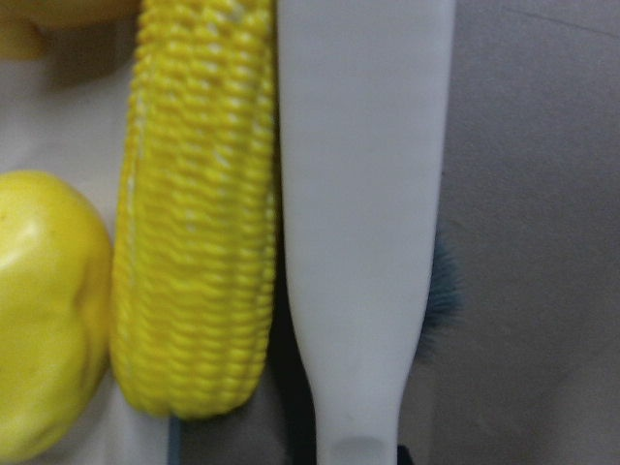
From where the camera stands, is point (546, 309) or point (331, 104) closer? point (331, 104)
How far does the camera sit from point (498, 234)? 15.9 centimeters
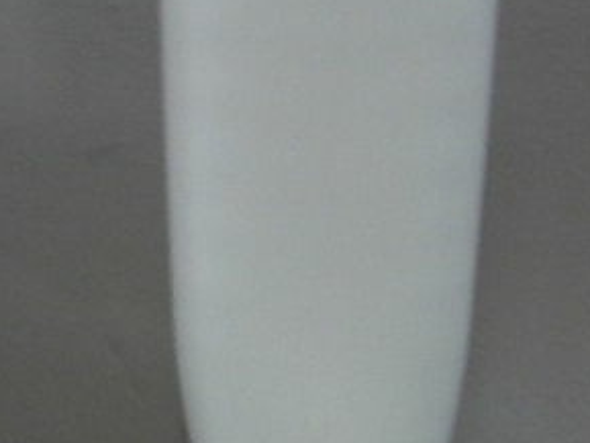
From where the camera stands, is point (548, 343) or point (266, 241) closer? point (266, 241)
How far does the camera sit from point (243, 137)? 11.4 centimeters
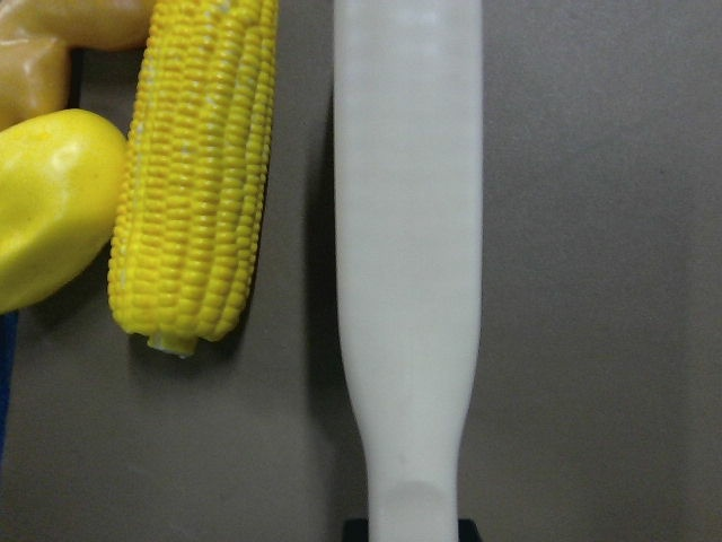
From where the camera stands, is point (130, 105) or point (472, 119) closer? point (472, 119)
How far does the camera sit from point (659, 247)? 19.9 centimeters
